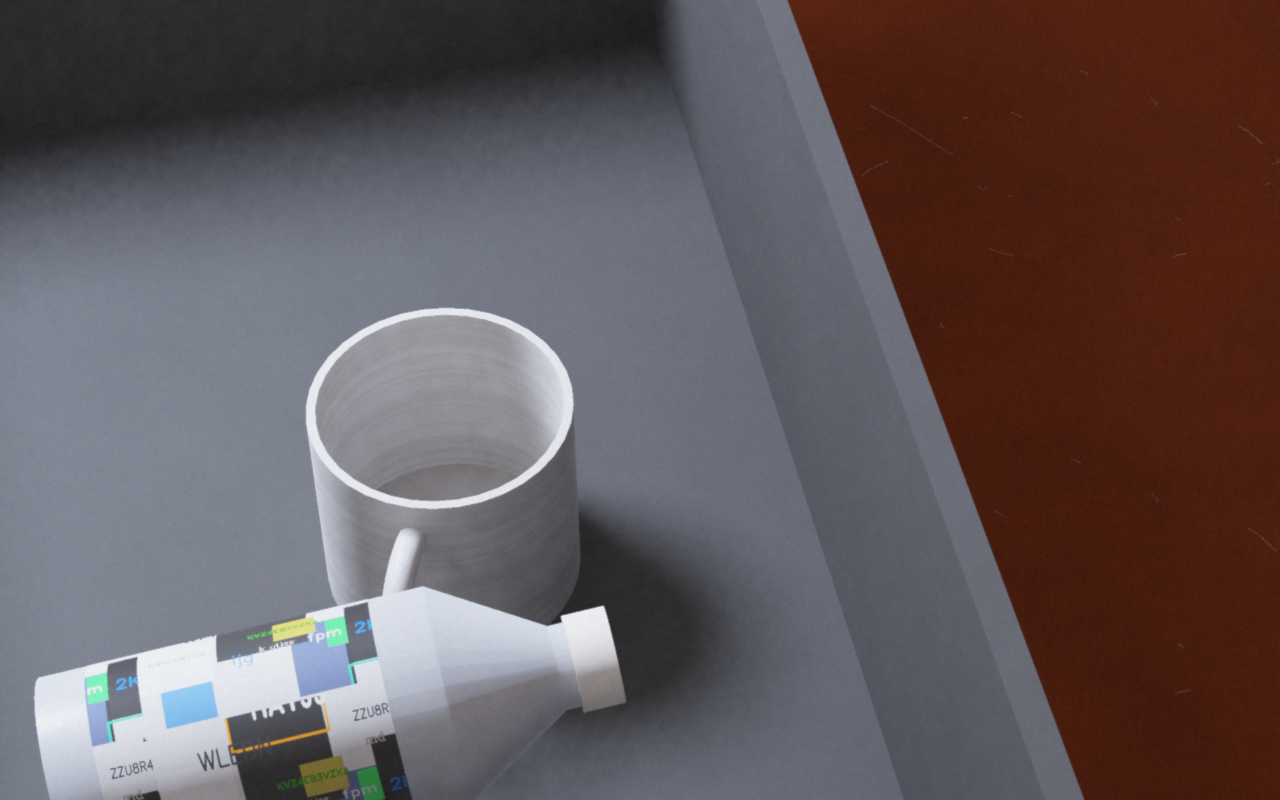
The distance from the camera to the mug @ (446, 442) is 116.4 centimetres.
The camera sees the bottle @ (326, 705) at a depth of 93.2 centimetres.
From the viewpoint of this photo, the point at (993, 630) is 91.4 centimetres away.
